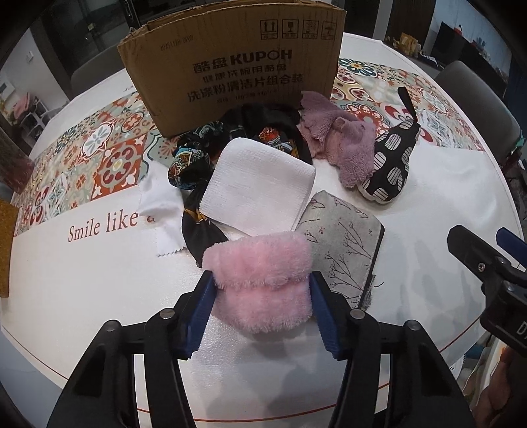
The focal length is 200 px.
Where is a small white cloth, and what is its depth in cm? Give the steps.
Location: (259, 189)
Endpoints: (214, 171), (303, 209)
Apparent span = √((303 − 214)² + (209 − 171)²) = 97 px
True span ≈ 8.3 cm
Distance from the camera = focal length × true span / apparent span = 200 × 8.3 / 97 = 17.1 cm
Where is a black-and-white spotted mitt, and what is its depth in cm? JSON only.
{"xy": [394, 146], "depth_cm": 14.5}
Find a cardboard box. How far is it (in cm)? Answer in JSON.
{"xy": [196, 63], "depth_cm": 14.8}
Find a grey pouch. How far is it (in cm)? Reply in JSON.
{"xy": [345, 235], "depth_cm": 16.1}
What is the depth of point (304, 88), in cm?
20.7
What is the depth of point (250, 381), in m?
0.136
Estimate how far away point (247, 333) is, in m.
0.153
